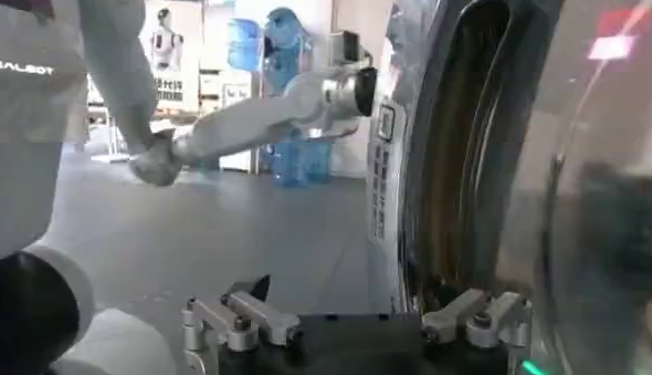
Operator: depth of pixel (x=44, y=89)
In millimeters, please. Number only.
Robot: 321
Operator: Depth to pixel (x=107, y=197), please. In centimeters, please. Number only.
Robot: 240.4
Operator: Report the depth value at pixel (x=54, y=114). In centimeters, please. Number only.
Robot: 33.7
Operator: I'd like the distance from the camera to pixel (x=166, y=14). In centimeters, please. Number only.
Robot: 344.5
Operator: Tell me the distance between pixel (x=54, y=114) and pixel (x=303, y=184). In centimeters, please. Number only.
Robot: 280.1
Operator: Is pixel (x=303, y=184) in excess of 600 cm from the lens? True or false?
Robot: false
